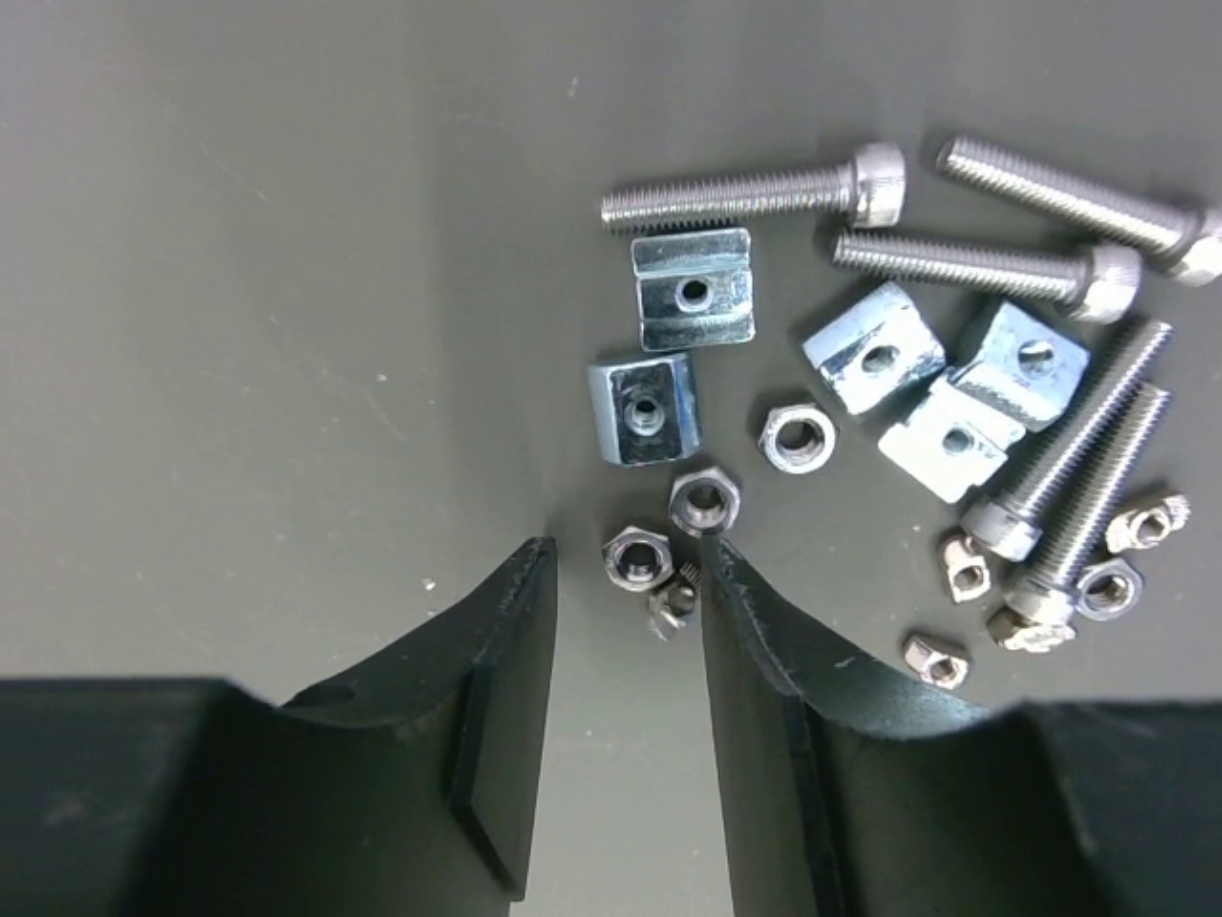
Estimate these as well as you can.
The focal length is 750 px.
Sweeping upward from the bottom border of the picture, would the stray nut at (940, 663) be reached before the small hex nut at (707, 497)? yes
Would the horizontal pixel coordinate of the centre be larger than that of the stray nut at (940, 663)? no
